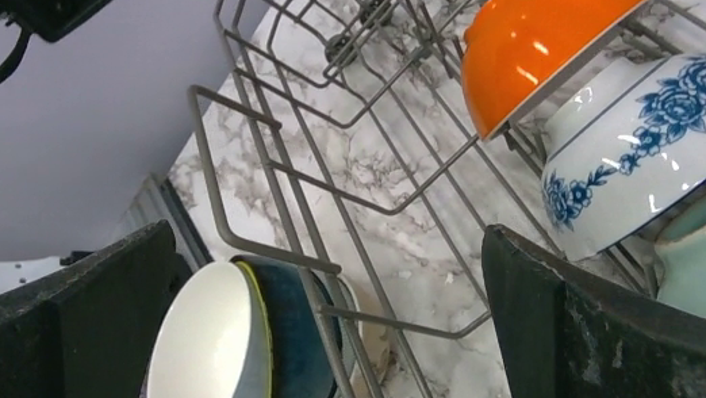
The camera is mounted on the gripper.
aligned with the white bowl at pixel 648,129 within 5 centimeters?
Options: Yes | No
No
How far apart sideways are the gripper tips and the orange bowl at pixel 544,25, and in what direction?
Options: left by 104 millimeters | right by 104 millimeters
right by 104 millimeters
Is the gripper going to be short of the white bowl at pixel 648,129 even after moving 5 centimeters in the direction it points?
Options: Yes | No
Yes
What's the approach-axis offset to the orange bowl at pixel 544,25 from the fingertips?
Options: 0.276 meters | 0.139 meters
0.139 meters
